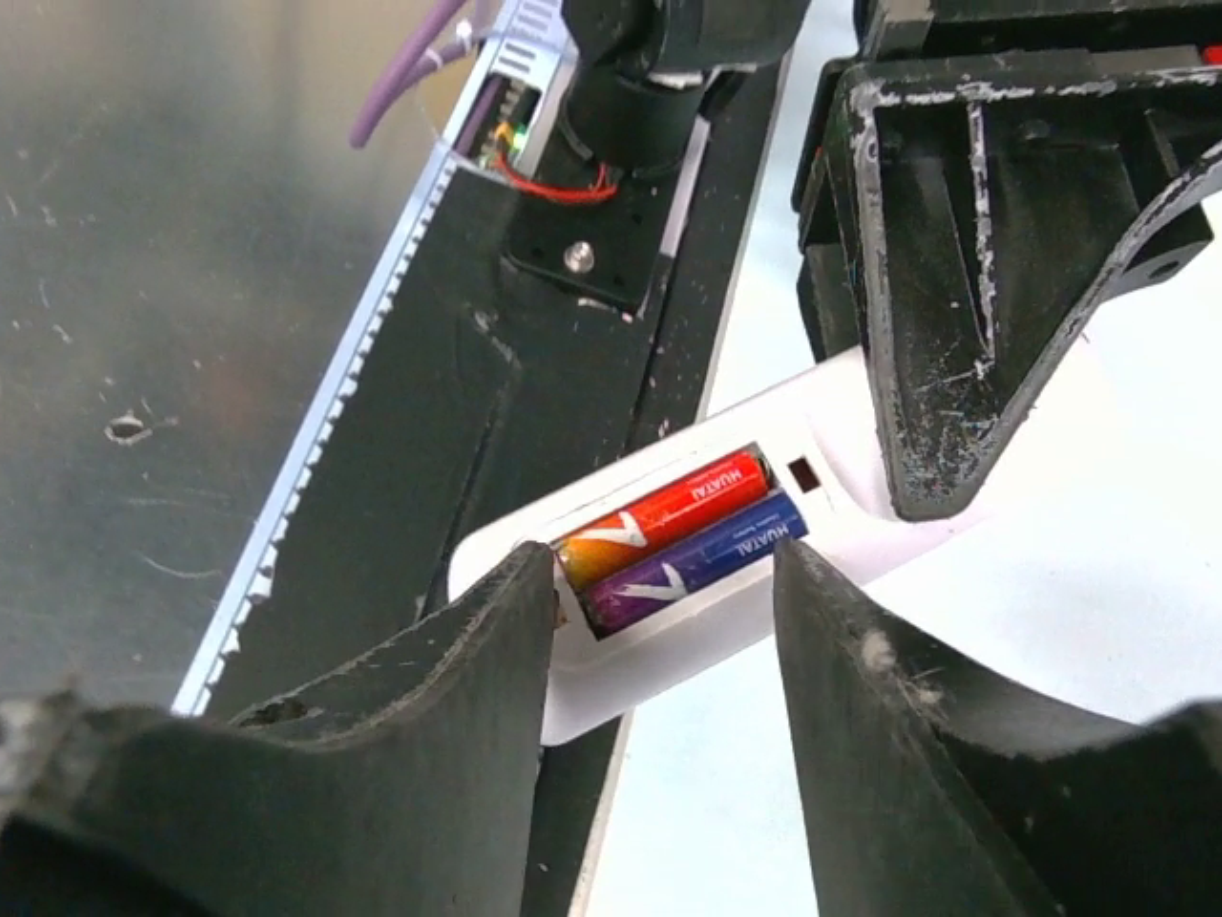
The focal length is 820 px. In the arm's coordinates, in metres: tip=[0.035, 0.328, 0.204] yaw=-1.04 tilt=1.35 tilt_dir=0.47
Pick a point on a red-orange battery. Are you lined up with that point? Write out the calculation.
Red-orange battery: pixel (695, 501)
Where the gripper would land if lowered vertically: (655, 564)
Gap right in the image ≈ 0.007 m
Gap up in the image ≈ 0.011 m
Image right, in the arm's axes = (cos(yaw), sin(yaw)) = (cos(-1.04), sin(-1.04)) = (0.506, -0.862)
Image up, in the arm's axes = (-sin(yaw), cos(yaw)) = (0.862, 0.506)
Move = gap right * image right + gap up * image up = 0.007 * (0.506, -0.862) + 0.011 * (0.862, 0.506) = (0.013, 0.000) m
Goal = tip + move = (0.035, 0.328) + (0.013, 0.000) = (0.048, 0.328) m
Length of the move = sqrt(0.013^2 + 0.000^2) = 0.013 m
Lined up (within 0.02 m)? 0.013 < 0.02, so yes
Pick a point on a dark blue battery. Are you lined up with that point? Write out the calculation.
Dark blue battery: pixel (739, 539)
Where the gripper would land if lowered vertically: (655, 564)
Gap right in the image ≈ 0.015 m
Gap up in the image ≈ 0.004 m
Image right, in the arm's axes = (cos(yaw), sin(yaw)) = (cos(-1.04), sin(-1.04)) = (0.506, -0.862)
Image up, in the arm's axes = (-sin(yaw), cos(yaw)) = (0.862, 0.506)
Move = gap right * image right + gap up * image up = 0.015 * (0.506, -0.862) + 0.004 * (0.862, 0.506) = (0.011, -0.011) m
Goal = tip + move = (0.035, 0.328) + (0.011, -0.011) = (0.046, 0.317) m
Length of the move = sqrt(0.011^2 + (-0.011)^2) = 0.016 m
Lined up (within 0.02 m)? 0.016 < 0.02, so yes
